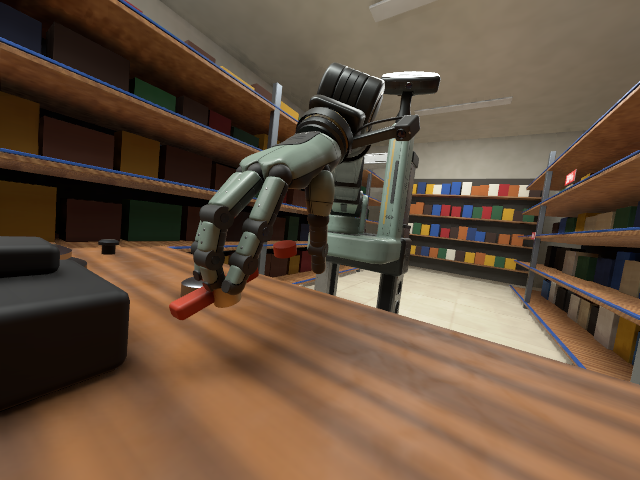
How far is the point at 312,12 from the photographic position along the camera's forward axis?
2892 mm

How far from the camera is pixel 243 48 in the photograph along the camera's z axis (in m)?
3.654

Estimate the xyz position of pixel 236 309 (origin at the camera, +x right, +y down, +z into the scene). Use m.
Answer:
(-0.100, 0.083, 0.287)

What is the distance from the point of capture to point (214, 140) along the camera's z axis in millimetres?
2007

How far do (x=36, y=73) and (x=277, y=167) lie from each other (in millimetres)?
1900

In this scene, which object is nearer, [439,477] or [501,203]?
[439,477]

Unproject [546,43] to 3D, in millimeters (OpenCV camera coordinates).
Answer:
(2795, -2425, 2960)

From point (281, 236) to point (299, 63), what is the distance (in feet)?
9.350

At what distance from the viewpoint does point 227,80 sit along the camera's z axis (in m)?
1.934

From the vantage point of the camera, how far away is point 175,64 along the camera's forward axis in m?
1.796

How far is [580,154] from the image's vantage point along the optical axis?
8.582 feet

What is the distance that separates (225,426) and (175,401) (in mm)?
37

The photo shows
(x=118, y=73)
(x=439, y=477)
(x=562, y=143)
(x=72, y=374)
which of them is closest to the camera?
(x=439, y=477)

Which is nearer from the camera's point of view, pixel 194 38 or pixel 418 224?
pixel 194 38

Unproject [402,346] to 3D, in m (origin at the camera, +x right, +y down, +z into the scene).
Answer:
(0.083, 0.107, 0.241)

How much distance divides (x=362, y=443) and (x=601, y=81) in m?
5.831

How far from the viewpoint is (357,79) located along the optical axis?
0.274m

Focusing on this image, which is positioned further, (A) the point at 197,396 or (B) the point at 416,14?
(B) the point at 416,14

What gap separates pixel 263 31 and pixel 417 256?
546.3 centimetres

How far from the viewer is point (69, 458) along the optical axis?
104mm

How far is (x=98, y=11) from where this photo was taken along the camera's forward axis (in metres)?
1.369

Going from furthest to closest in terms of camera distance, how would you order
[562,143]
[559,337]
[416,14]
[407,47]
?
[562,143] → [407,47] → [416,14] → [559,337]

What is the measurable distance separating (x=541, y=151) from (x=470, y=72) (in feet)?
10.438
